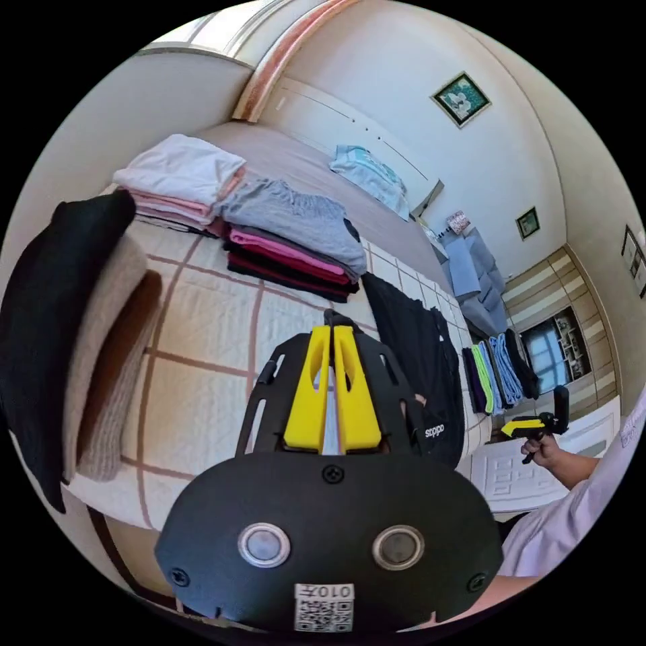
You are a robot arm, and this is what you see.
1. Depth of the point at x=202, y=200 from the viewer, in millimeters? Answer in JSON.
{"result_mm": 256}
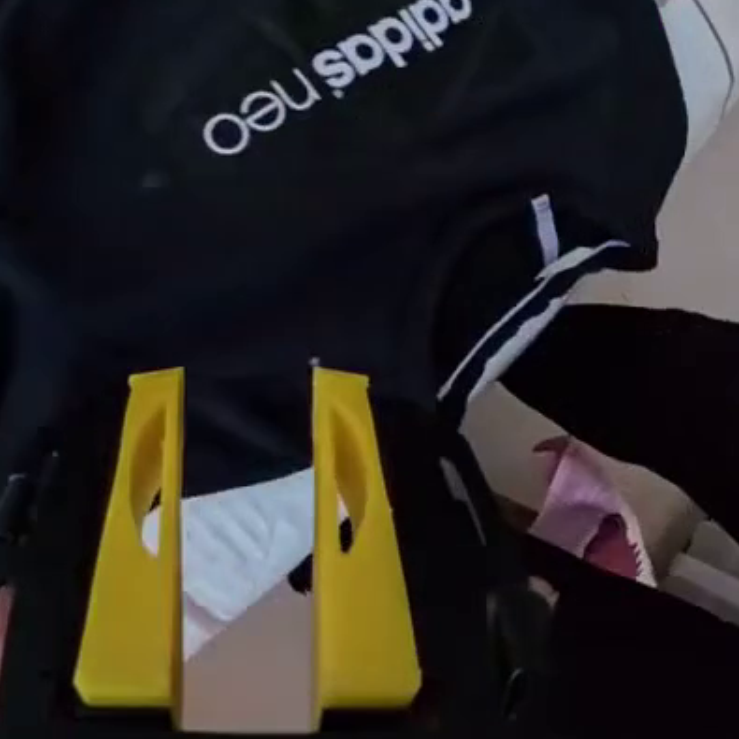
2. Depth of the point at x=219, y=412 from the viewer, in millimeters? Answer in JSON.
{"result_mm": 244}
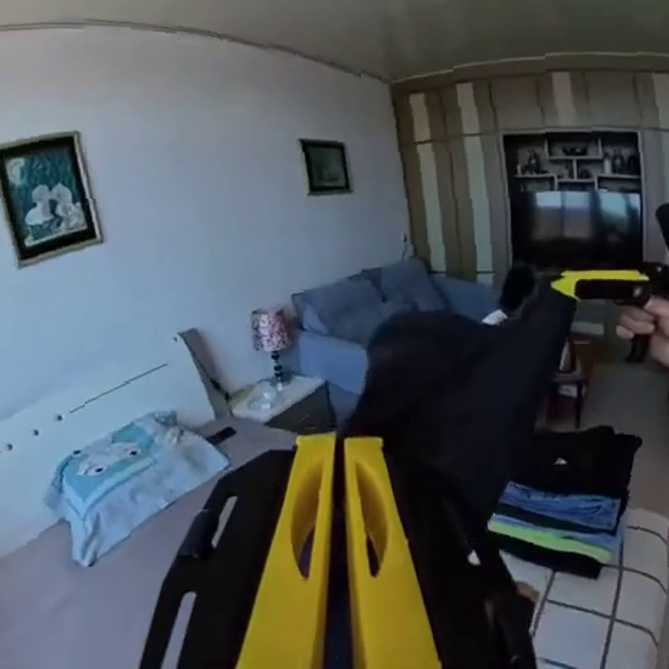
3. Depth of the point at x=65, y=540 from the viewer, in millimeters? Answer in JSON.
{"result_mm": 1331}
